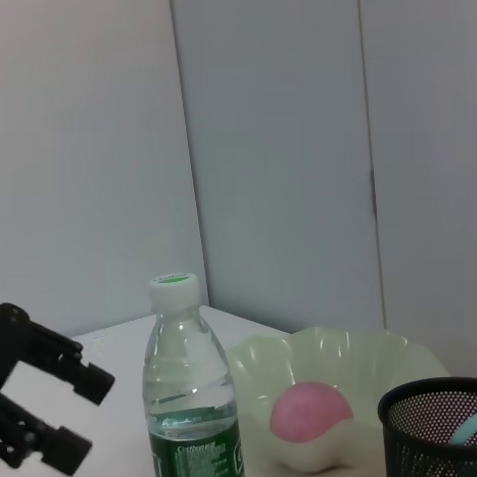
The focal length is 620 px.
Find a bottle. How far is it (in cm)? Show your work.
Position in the image: (191, 410)
Edge pixels: (142, 390), (232, 379)
Span in the image = √((232 − 142)² + (390 − 379)²) = 91 px
Physical span ≈ 5.7 cm
Distance = focal length × physical span ÷ span in the image = 620 × 5.7 ÷ 91 = 38.8 cm
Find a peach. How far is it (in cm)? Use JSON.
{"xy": [311, 412], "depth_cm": 46.5}
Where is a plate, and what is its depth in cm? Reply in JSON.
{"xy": [375, 358], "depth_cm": 58.1}
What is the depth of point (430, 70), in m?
0.544
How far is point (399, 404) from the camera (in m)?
0.362
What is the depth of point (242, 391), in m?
0.588
